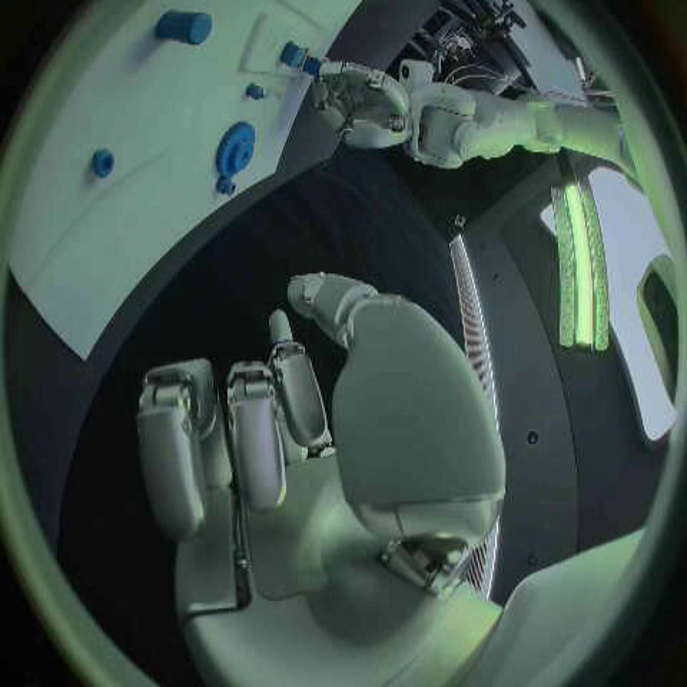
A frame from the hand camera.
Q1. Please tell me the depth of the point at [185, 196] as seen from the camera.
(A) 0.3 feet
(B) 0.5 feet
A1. (B)

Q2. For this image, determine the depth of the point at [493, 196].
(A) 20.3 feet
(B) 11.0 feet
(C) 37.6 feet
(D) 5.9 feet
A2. (D)

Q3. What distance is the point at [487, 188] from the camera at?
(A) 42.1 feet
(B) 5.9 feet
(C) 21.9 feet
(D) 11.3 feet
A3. (B)

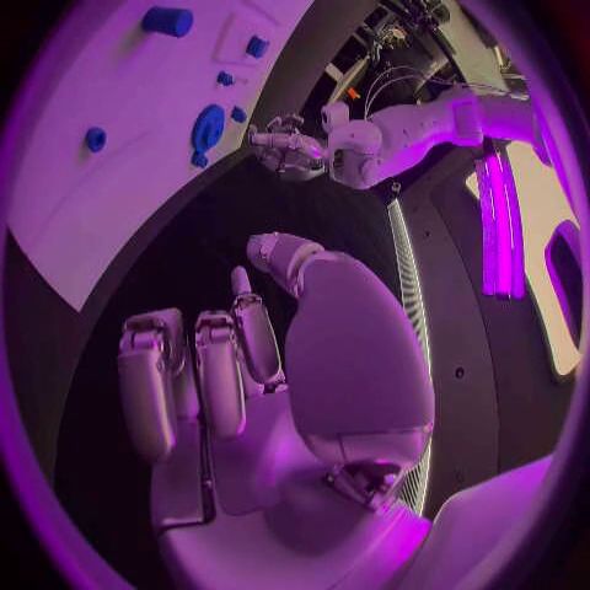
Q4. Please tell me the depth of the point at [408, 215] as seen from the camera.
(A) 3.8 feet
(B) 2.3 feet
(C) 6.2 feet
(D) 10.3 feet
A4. (C)

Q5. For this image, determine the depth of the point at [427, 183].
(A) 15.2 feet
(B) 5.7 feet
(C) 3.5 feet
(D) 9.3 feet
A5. (B)

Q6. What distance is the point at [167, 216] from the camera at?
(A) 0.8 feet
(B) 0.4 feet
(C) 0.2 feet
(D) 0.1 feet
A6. (A)

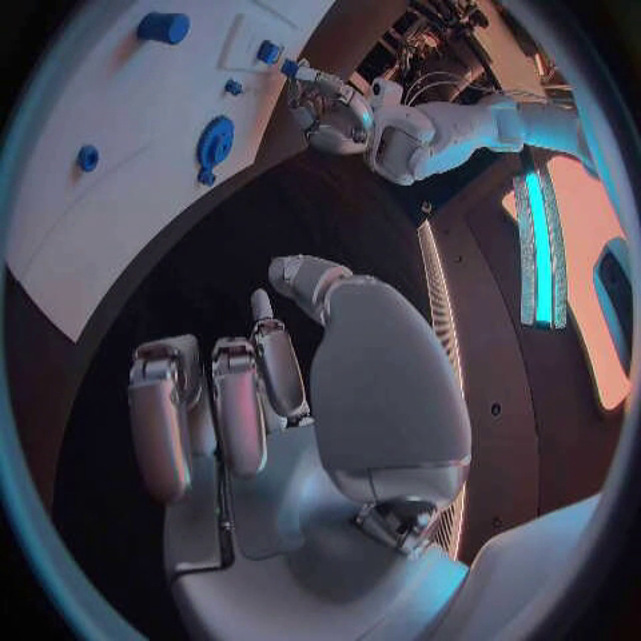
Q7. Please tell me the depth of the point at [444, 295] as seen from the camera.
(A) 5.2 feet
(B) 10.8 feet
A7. (A)

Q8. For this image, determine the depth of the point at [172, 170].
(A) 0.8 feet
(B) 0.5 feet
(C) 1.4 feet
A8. (B)

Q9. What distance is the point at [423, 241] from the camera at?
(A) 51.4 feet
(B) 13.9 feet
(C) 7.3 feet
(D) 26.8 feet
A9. (C)

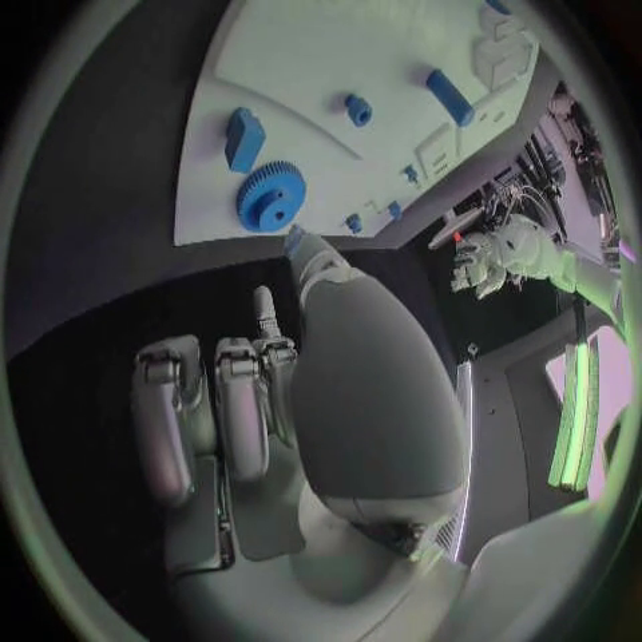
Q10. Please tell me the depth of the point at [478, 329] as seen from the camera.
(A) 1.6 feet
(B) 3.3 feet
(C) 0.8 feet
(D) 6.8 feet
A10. (D)

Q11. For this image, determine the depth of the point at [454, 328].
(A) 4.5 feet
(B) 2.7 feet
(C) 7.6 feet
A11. (C)

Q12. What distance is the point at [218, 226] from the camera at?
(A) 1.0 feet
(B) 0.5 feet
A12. (B)

